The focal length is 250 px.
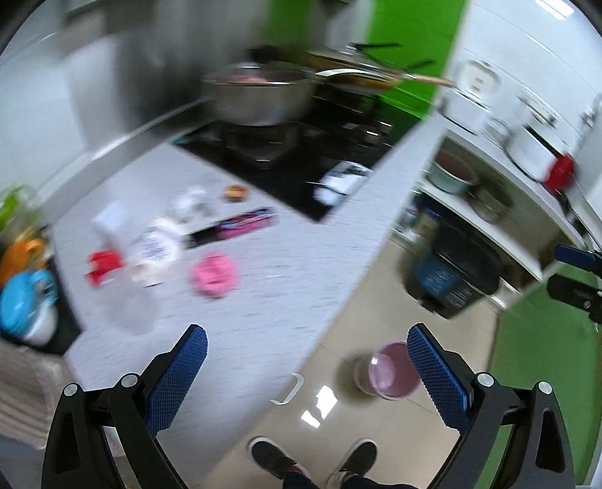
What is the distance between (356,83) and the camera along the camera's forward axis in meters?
0.572

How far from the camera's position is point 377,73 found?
0.435m

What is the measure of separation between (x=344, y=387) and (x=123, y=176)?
3.419 feet

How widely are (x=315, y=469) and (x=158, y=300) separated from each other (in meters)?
0.921

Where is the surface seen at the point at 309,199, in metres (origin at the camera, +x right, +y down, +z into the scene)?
(0.013, -0.072, 0.389)

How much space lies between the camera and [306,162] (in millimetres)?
450

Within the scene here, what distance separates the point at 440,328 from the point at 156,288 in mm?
1281

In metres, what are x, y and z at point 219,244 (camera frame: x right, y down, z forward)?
(-0.112, 0.000, 0.325)

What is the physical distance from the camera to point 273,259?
0.320 metres

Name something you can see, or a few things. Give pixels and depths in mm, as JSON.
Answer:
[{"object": "grey counter", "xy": [288, 292], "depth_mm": 292}, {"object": "red scrap", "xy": [102, 265], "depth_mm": 249}, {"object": "steel pot", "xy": [260, 97], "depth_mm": 351}, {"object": "frying pan", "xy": [365, 75], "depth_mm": 438}, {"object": "pink-lined bin", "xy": [391, 369], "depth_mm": 851}, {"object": "black stove", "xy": [288, 157], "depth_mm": 455}]

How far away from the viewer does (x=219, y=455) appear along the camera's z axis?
0.546 ft

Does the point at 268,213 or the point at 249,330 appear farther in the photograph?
the point at 268,213

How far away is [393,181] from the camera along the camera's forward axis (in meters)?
0.464

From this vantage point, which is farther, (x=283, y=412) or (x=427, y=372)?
(x=283, y=412)

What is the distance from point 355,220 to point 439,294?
93.4 centimetres

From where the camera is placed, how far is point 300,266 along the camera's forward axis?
0.317 meters

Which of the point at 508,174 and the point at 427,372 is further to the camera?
the point at 508,174

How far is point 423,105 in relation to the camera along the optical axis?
803mm
